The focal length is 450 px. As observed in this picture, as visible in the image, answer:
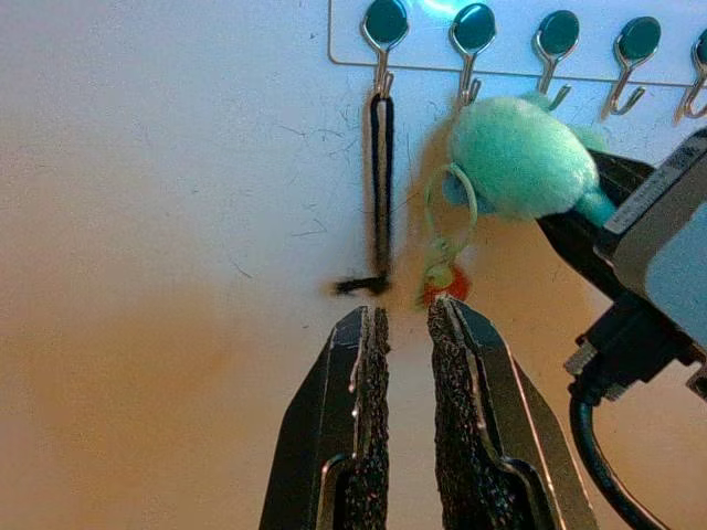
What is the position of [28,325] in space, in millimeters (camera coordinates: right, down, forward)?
(-162, 30, 220)

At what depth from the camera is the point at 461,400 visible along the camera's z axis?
7.9cm

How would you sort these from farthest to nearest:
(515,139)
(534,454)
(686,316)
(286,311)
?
(286,311), (515,139), (686,316), (534,454)

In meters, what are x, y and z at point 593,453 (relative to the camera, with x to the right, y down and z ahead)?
(0.071, 0.057, 0.135)

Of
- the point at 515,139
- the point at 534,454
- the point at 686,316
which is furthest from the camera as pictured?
the point at 515,139

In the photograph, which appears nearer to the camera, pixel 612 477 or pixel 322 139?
pixel 612 477

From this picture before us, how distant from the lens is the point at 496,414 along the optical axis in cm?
7.0

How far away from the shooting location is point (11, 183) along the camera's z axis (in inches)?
7.73

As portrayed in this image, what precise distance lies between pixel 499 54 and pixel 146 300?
0.685 ft

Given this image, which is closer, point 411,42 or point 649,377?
point 649,377

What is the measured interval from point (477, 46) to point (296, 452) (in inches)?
7.61

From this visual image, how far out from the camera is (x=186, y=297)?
0.232 metres

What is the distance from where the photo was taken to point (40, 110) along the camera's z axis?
0.188 m

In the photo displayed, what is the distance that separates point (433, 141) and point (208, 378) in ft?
0.576

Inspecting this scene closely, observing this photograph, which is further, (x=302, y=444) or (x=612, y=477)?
(x=612, y=477)

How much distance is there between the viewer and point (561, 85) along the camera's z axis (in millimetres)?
215

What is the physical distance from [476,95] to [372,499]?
189mm

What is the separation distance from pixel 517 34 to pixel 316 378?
19.1 cm

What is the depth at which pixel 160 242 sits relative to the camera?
0.219 m

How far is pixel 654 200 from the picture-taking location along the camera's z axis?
0.120 m

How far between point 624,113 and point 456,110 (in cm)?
9.4

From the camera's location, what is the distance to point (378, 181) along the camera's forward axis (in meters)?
0.221

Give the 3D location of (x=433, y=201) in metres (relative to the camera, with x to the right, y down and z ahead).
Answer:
(0.038, -0.031, 0.225)
